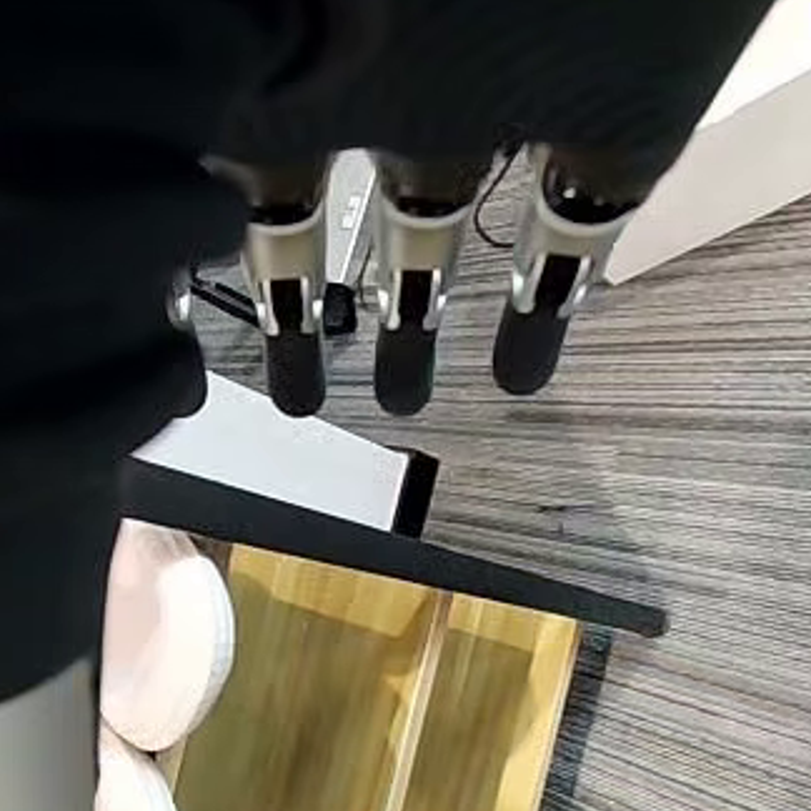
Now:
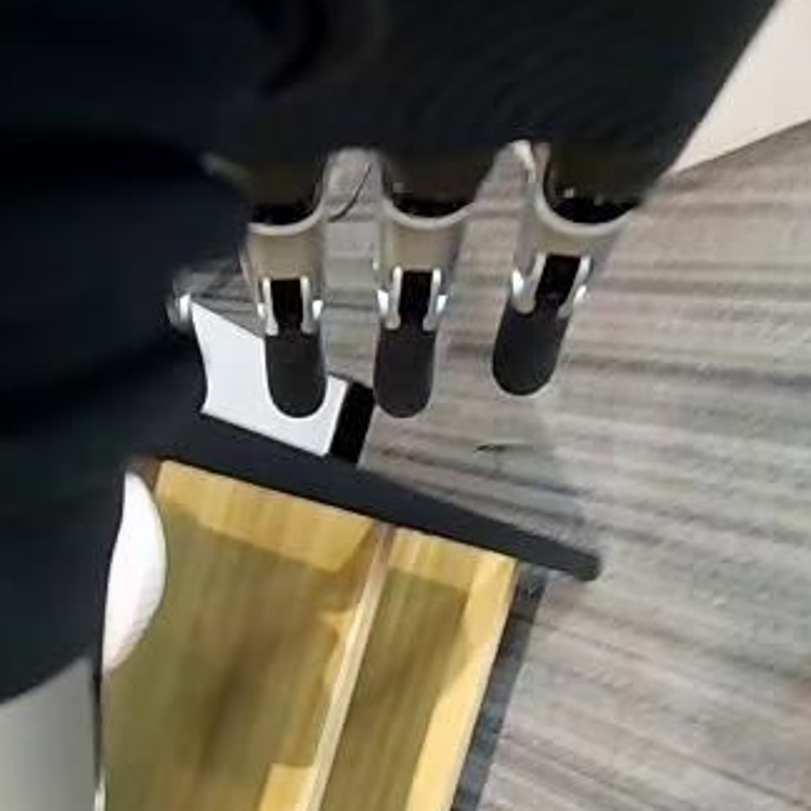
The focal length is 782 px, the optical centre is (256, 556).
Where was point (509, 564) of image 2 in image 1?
[571, 624]
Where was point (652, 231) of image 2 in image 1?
[698, 293]
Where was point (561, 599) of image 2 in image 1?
[629, 656]
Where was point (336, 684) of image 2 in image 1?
[401, 744]
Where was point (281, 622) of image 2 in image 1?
[347, 686]
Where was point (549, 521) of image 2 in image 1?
[612, 579]
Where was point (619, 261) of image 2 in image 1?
[667, 321]
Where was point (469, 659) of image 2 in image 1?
[536, 719]
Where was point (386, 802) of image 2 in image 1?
out of view
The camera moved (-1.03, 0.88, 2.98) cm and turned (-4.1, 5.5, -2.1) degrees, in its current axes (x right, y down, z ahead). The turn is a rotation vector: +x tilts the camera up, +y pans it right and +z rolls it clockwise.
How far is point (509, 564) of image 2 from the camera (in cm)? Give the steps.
In image 1: (571, 624)
Lens distortion: small
Corrected for the turn = (571, 624) rotated by (4.1, -5.5, 2.1) degrees = (484, 576)
Disparity in x = 484 - 509 = -25 px
Pixels from centre = 484 - 256 = 228 px
Depth = (focal length · move right - pixels from centre · move ahead) / disparity = (782 · (-1.03) - 228 · 2.98) / (-25) = (-805.46 - 679.44) / (-25) = -1484.9 / (-25) = 59.4 cm
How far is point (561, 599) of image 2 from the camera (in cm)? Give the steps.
In image 1: (629, 656)
Lens distortion: small
Corrected for the turn = (629, 656) rotated by (4.1, -5.5, 2.1) degrees = (536, 608)
Disparity in x = 536 - 561 = -25 px
Pixels from centre = 536 - 256 = 280 px
Depth = (focal length · move right - pixels from centre · move ahead) / disparity = (782 · (-1.03) - 280 · 2.98) / (-25) = (-805.46 - 834.4) / (-25) = -1639.86 / (-25) = 65.6 cm
